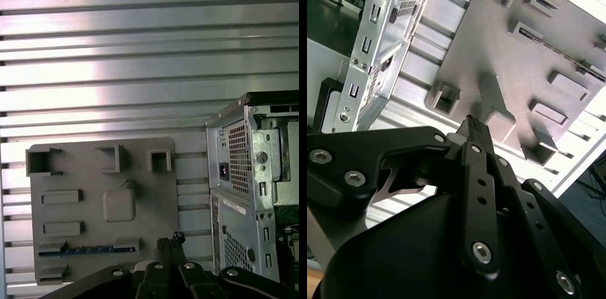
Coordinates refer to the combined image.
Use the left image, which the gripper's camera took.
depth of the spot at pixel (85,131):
381 mm
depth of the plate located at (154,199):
370 mm
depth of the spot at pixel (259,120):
211 mm
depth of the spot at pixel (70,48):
387 mm
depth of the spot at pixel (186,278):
102 mm
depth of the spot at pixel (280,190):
218 mm
